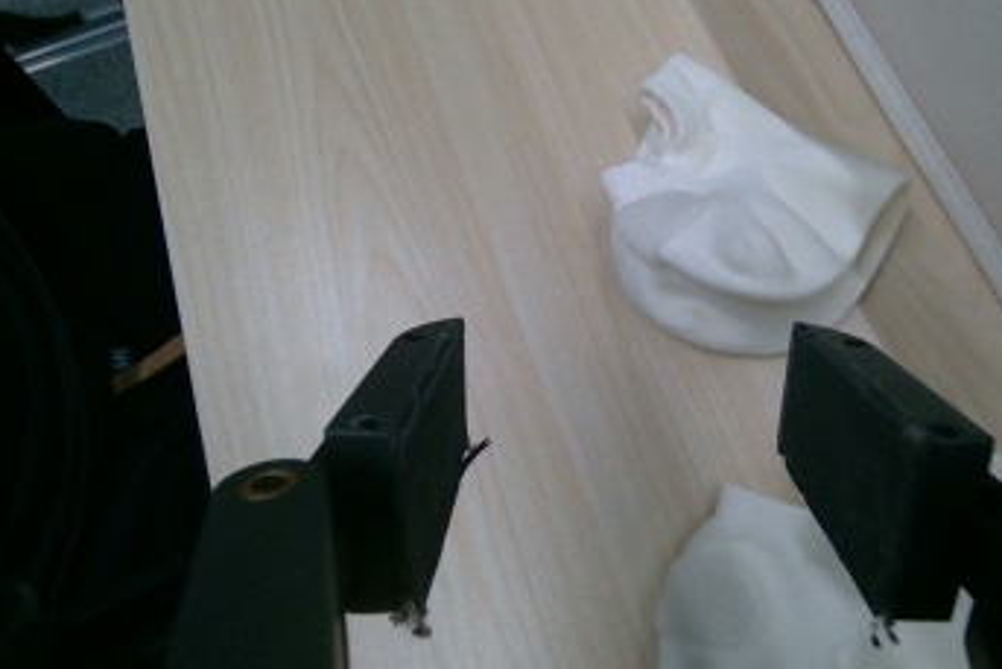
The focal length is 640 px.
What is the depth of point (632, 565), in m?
0.174
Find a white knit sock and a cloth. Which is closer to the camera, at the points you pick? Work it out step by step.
White knit sock: at (763, 606), depth ≈ 15.9 cm
Cloth: at (758, 214), depth ≈ 19.0 cm
Comparison: 15.9 < 19.0
Closer to the camera: white knit sock
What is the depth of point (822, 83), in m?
0.214
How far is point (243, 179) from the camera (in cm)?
22.5
